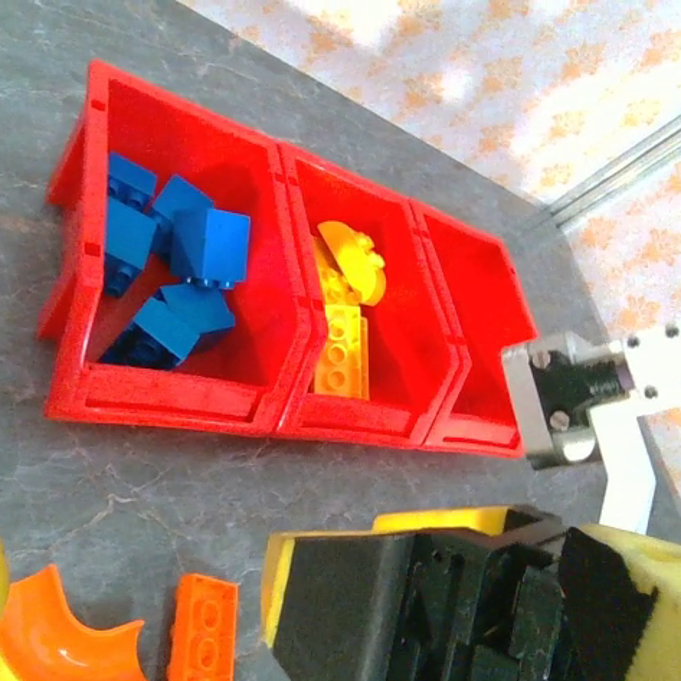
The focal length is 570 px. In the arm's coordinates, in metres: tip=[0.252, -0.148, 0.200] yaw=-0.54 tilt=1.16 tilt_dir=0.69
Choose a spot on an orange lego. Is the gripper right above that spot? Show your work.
Orange lego: at (43, 651)
Where the gripper would land: (15, 647)
Gap right in the image ≈ 0.012 m
Gap up in the image ≈ -0.001 m
Image right, in the arm's axes = (cos(yaw), sin(yaw)) = (cos(-0.54), sin(-0.54)) = (0.858, -0.514)
Image up, in the arm's axes = (-sin(yaw), cos(yaw)) = (0.514, 0.858)
Move = gap right × image right + gap up × image up = 0.012 × (0.858, -0.514) + (-0.001) × (0.514, 0.858) = (0.010, -0.007) m
New position = tip + move = (0.252, -0.148) + (0.010, -0.007) = (0.262, -0.155) m
Distance to move = √(0.010² + (-0.007)²) = 0.012 m
Lined up (within 0.02 m)? 0.012 < 0.02, so yes
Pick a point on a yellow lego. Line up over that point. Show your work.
Yellow lego: at (360, 265)
Where the gripper would land: (15, 647)
Gap right in the image ≈ 0.159 m
Gap up in the image ≈ 0.237 m
Image right, in the arm's axes = (cos(yaw), sin(yaw)) = (cos(-0.54), sin(-0.54)) = (0.858, -0.514)
Image up, in the arm's axes = (-sin(yaw), cos(yaw)) = (0.514, 0.858)
Move = gap right × image right + gap up × image up = 0.159 × (0.858, -0.514) + 0.237 × (0.514, 0.858) = (0.258, 0.122) m
New position = tip + move = (0.252, -0.148) + (0.258, 0.122) = (0.510, -0.026) m
Distance to move = √(0.258² + 0.122²) = 0.285 m
Already lined up (within 0.02 m)? 0.285 ≥ 0.02, so no
